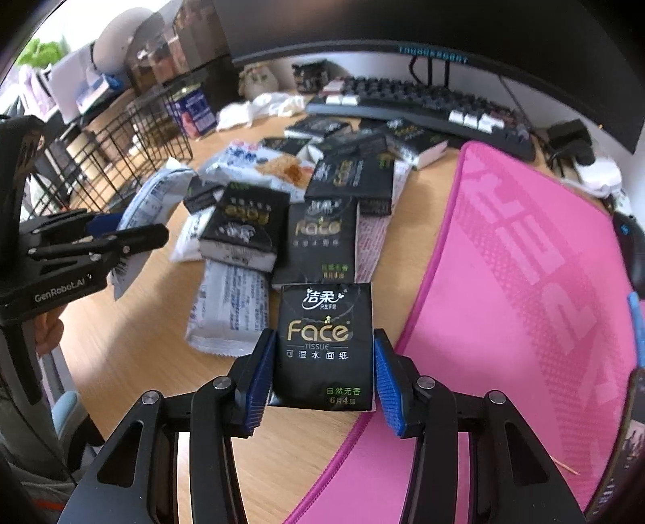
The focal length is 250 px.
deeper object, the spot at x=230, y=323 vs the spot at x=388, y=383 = the spot at x=230, y=323
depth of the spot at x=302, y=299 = 12.1 centimetres
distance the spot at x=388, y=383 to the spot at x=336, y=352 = 3.0 centimetres
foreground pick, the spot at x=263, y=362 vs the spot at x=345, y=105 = the spot at x=263, y=362
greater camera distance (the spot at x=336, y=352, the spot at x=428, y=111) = the spot at x=428, y=111
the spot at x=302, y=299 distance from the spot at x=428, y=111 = 27.3 centimetres
